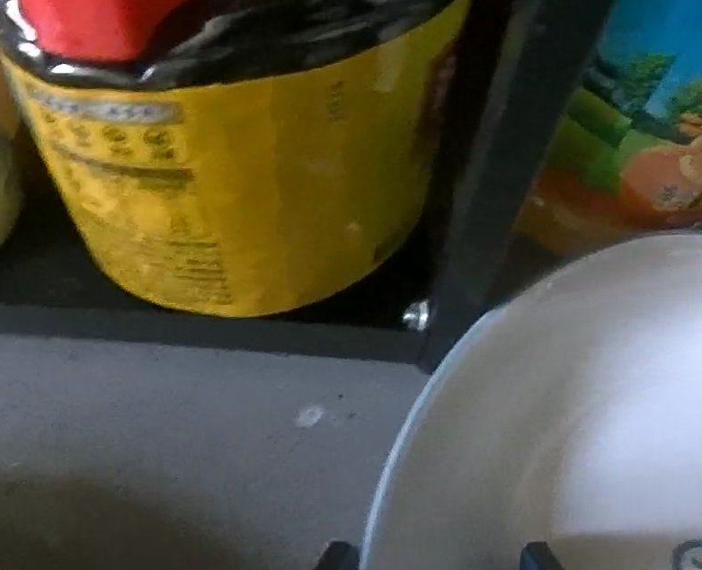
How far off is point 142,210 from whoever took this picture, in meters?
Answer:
Looks like 0.126 meters.
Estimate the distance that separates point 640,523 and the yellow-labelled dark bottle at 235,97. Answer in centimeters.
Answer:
Around 14.2 centimeters.
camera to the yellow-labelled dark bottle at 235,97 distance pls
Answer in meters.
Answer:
The camera is 0.101 meters from the yellow-labelled dark bottle at 235,97.
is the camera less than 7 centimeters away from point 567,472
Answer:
no
